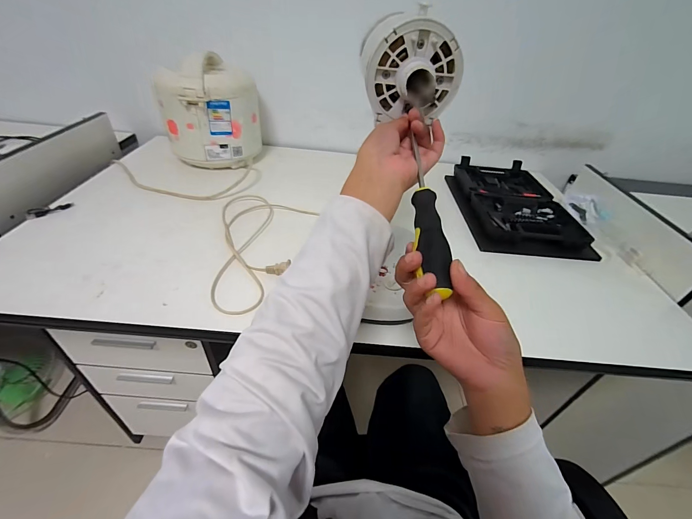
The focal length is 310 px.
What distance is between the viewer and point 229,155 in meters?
0.771

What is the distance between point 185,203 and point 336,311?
1.789ft

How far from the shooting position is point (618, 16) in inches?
32.10

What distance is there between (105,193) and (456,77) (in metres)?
0.699

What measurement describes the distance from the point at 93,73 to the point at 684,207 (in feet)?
7.894

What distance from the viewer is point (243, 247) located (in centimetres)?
57.3

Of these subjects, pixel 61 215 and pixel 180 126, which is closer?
pixel 61 215

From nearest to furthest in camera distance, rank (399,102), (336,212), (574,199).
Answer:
(336,212) < (399,102) < (574,199)

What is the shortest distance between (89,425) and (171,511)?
1252 mm

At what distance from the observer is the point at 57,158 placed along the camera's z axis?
2.221ft

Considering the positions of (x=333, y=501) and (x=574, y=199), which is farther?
(x=574, y=199)

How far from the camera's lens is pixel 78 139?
0.722 metres

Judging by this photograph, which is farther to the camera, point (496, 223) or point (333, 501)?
point (496, 223)

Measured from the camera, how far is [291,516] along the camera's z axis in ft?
0.775

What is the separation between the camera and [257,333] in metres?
0.228

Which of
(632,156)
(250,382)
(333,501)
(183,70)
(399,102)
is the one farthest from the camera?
(632,156)

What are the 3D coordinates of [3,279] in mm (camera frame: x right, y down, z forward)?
(-493, 29, 452)

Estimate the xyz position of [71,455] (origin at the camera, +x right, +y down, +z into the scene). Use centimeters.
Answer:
(-89.4, 63.8, 102.0)

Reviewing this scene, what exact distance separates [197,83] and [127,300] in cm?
46.5

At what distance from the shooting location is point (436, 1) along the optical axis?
0.989 meters

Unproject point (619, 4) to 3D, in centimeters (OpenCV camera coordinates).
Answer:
(70.2, -65.4, 80.4)

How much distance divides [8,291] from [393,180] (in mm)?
546

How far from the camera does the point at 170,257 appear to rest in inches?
21.59
